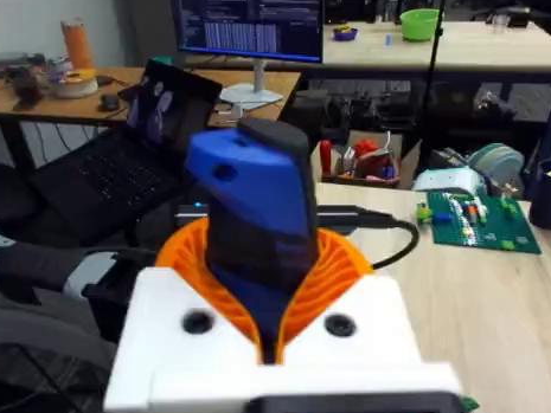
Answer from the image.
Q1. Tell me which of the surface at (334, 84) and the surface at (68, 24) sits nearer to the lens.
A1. The surface at (68, 24).

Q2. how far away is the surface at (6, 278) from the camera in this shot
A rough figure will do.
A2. 0.4 meters.

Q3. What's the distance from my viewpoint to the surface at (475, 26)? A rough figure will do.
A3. 2.7 meters.

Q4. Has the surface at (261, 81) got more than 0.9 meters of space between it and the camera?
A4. Yes.

